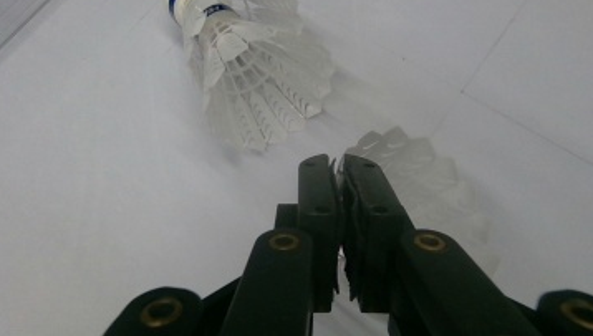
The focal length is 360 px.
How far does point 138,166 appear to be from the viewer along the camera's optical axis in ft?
0.635

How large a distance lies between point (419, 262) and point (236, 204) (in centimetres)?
12.7

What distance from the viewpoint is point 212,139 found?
0.193 metres

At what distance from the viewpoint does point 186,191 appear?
186 millimetres

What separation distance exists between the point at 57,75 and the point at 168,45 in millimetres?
69

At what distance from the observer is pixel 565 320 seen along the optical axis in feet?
0.176

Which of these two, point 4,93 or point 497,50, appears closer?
point 497,50

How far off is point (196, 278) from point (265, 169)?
63mm

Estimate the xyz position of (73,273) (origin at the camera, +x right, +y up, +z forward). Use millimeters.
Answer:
(-111, -53, 180)

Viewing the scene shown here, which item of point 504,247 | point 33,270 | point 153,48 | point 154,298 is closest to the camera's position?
point 154,298

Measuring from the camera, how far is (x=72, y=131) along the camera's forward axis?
205 mm

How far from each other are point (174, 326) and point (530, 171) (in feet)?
0.571

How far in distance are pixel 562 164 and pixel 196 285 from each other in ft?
0.603

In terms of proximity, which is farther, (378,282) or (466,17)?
(466,17)

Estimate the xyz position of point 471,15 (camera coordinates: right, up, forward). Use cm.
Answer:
(9.6, 8.4, 19.6)

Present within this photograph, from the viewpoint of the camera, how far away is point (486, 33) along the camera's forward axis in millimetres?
192

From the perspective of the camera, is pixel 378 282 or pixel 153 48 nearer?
pixel 378 282

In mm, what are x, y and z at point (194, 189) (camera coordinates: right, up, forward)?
(-52, -11, 186)

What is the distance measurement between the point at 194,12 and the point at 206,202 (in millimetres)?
94

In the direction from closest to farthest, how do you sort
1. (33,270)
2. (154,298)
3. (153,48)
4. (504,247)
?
(154,298)
(504,247)
(33,270)
(153,48)

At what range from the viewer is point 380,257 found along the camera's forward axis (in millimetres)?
79

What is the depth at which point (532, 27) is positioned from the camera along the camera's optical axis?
0.189 m

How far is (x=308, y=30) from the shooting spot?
20.6cm
